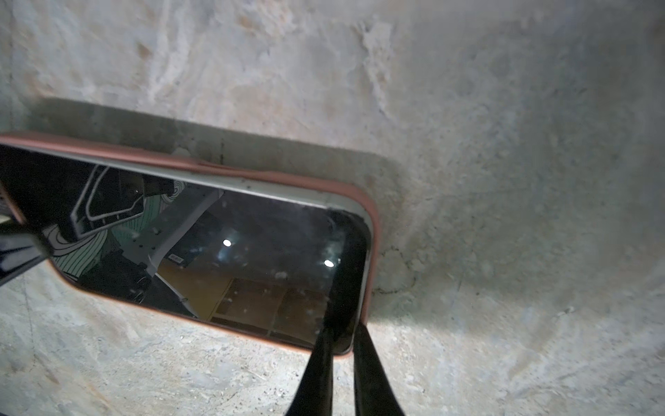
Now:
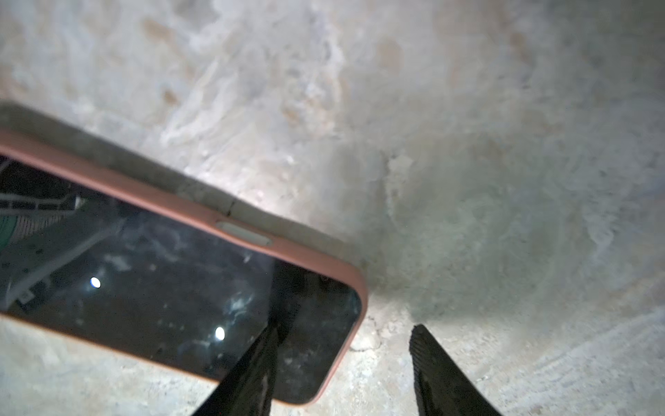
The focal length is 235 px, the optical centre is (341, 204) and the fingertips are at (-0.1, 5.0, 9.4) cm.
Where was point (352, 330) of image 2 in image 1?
[366, 268]
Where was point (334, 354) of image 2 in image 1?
[355, 299]
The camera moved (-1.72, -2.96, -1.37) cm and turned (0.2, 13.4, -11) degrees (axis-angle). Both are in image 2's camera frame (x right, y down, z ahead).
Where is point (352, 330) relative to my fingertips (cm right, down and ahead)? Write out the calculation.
In image 1: (366, 268)
Lens distortion: small
Corrected for the turn = (366, 268) rotated by (-0.2, -13.4, 11) degrees = (298, 268)
Shift in y = 268 - 330 = -62 px
Pixels from centre = 268 - 204 = 64 px
Depth = (focal length · move down - pixels from centre · move ahead) / shift = (235 · (-2.96) - 64 · (-1.37)) / (-62) = (-695.6 - (-87.68)) / (-62) = -607.92 / (-62) = 9.8 cm
Right of the camera ≈ 0.4 cm
Down from the camera ≈ 4.9 cm
Offset = (right, down, depth) - fingertips = (0.4, 4.9, 9.8) - (-0.1, 5.0, 9.4) = (0.5, -0.1, 0.4) cm
Between the fingers? yes
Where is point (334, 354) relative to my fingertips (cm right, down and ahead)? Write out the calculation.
In image 1: (355, 299)
Lens distortion: small
Corrected for the turn = (355, 299) rotated by (-0.2, -13.4, 11) degrees = (281, 298)
Shift in y = 298 - 354 = -56 px
Pixels from centre = 298 - 204 = 94 px
Depth = (focal length · move down - pixels from centre · move ahead) / shift = (235 · (-2.96) - 94 · (-1.37)) / (-56) = (-695.6 - (-128.78)) / (-56) = -566.82 / (-56) = 10.1 cm
Right of the camera ≈ -0.3 cm
Down from the camera ≈ 6.1 cm
Offset = (right, down, depth) - fingertips = (-0.3, 6.1, 10.1) - (-0.1, 5.0, 9.4) = (-0.2, 1.1, 0.7) cm
Between the fingers? maybe
